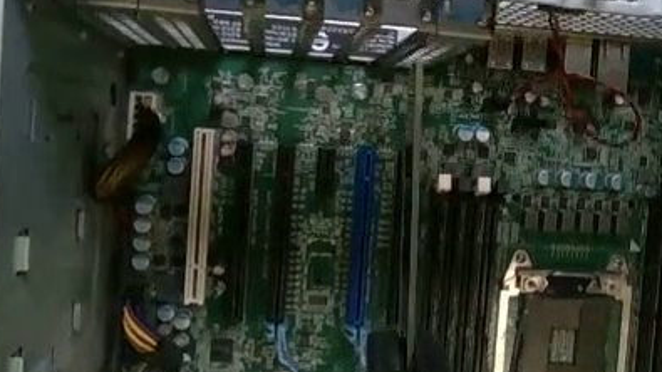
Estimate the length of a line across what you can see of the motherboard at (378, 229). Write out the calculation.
Actual size ≈ 27.5 cm
Opposite edges: (127, 237), (646, 221)
Apparent size = √((646 - 127)² + (237 - 221)²) = 519 px
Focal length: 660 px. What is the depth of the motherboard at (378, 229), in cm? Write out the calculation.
Depth = focal length · actual size / apparent size = 660 · 27.5 / 519 = 35.0 cm
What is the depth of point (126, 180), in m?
0.26
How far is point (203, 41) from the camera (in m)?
0.29
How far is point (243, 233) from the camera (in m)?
0.33
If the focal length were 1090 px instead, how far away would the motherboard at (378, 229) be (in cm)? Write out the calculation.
Depth = focal length · actual size / apparent size = 1090 · 27.5 / 519 = 57.8 cm
